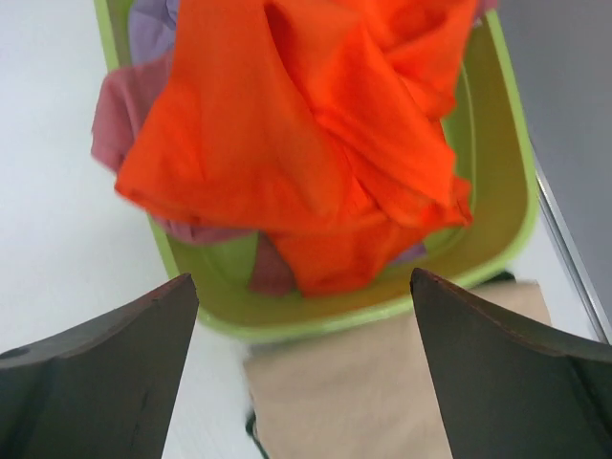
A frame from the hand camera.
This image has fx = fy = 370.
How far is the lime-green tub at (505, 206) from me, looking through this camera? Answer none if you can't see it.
Its depth is about 29.4 centimetres.
